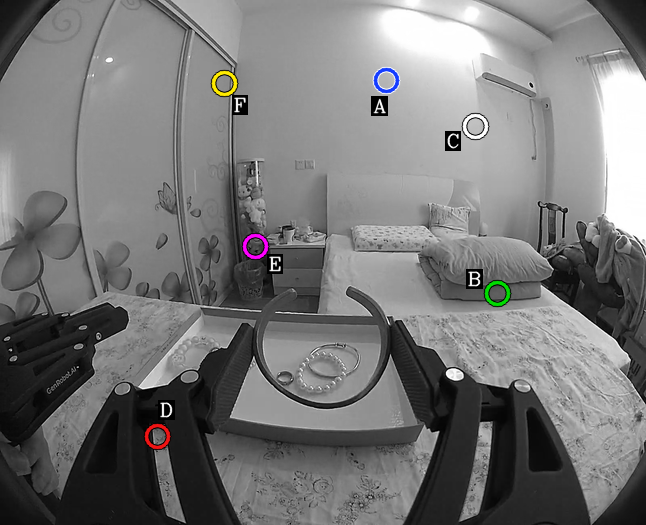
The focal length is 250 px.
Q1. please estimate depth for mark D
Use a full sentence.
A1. Looking through the camera, mark D is about 18 cm away.

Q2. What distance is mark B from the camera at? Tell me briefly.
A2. The depth of mark B is 102 cm.

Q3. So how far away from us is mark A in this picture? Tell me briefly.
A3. Mark A appears at a camera distance of 183 cm.

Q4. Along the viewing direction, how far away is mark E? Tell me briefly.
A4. The camera depth at mark E is 216 cm.

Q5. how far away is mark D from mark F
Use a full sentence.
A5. A straight line from mark F to mark D would be 249 cm long.

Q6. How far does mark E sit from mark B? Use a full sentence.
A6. As the crow flies, mark B to mark E is 188 cm.

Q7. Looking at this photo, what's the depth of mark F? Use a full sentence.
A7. The camera sees mark F at a depth of 171 cm.

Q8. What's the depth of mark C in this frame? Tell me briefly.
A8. Mark C sits 189 cm from the camera.

